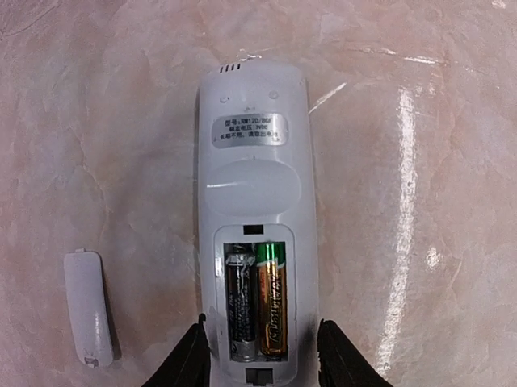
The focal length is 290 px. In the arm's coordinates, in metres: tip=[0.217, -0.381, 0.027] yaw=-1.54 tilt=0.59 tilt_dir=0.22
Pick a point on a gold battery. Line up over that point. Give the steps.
Gold battery: at (270, 253)
Spot straight below the gripper: (262, 334)
Offset right in the image ≈ 0.003 m
Offset up in the image ≈ 0.030 m
Image right, in the arm's axes = (cos(yaw), sin(yaw)) = (cos(-1.54), sin(-1.54)) = (0.031, -1.000)
Image up, in the arm's axes = (-sin(yaw), cos(yaw)) = (1.000, 0.031)
Move = offset right × image right + offset up × image up = 0.003 × (0.031, -1.000) + 0.030 × (1.000, 0.031) = (0.030, -0.002) m
Target = tip + move = (0.217, -0.381) + (0.030, -0.002) = (0.247, -0.383) m
Length of the move = √(0.030² + (-0.002)²) = 0.030 m
Lined up to begin with (within 0.02 m)? 0.030 ≥ 0.02, so no
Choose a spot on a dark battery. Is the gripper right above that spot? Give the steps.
Dark battery: at (241, 269)
Spot straight below the gripper: (262, 334)
Offset right in the image ≈ -0.007 m
Offset up in the image ≈ 0.024 m
Image right, in the arm's axes = (cos(yaw), sin(yaw)) = (cos(-1.54), sin(-1.54)) = (0.031, -1.000)
Image up, in the arm's axes = (-sin(yaw), cos(yaw)) = (1.000, 0.031)
Move = offset right × image right + offset up × image up = -0.007 × (0.031, -1.000) + 0.024 × (1.000, 0.031) = (0.024, 0.008) m
Target = tip + move = (0.217, -0.381) + (0.024, 0.008) = (0.241, -0.373) m
Length of the move = √(0.024² + 0.008²) = 0.025 m
Lined up (within 0.02 m)? 0.025 ≥ 0.02, so no
